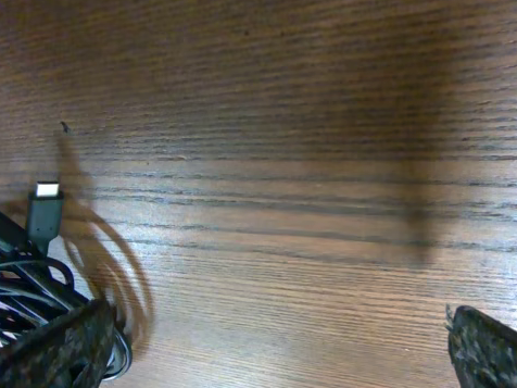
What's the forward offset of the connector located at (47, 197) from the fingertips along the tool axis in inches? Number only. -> 2.4
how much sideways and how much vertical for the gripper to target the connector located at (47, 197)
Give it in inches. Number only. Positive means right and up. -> -4.0, 0.3
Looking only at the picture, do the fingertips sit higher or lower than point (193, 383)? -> higher
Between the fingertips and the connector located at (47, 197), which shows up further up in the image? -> the connector located at (47, 197)
